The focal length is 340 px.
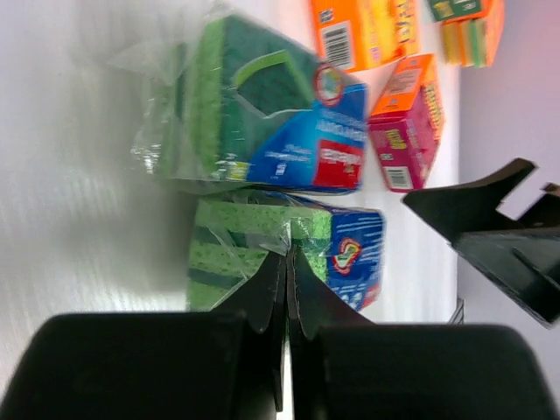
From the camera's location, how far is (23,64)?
135 millimetres

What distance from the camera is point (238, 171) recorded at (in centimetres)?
14.9

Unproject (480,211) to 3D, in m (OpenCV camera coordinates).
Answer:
(0.181, 0.001, 0.312)

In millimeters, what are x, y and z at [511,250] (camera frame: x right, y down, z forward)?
(145, 26, 217)

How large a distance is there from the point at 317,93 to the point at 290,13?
0.12 metres

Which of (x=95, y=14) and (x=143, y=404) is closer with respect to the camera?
(x=143, y=404)

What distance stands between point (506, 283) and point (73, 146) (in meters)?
0.26

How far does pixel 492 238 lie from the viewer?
0.21 meters

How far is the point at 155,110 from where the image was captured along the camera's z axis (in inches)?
7.04

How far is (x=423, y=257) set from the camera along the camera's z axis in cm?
55.0

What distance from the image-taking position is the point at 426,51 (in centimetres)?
50.3

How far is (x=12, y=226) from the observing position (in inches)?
5.37

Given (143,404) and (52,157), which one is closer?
(143,404)

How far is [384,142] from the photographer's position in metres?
0.37

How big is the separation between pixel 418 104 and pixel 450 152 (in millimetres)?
318

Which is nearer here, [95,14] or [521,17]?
[95,14]

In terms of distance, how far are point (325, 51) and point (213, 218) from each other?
19.3 centimetres

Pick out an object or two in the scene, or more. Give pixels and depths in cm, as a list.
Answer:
- blue-green pack (263,122): 15.4 cm
